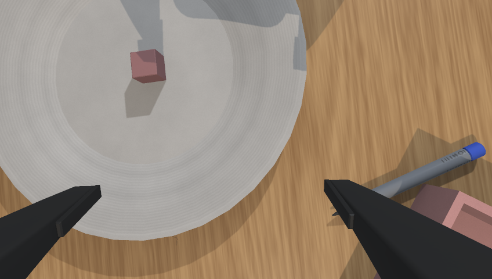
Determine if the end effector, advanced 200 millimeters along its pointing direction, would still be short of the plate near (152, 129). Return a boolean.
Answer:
False
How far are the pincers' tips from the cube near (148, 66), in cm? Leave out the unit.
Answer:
13.0
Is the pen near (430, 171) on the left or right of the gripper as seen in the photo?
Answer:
right
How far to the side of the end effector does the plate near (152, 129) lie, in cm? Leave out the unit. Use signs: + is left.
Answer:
5.3
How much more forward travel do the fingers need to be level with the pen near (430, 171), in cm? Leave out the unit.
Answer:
7.7
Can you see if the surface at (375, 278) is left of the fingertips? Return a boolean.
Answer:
False
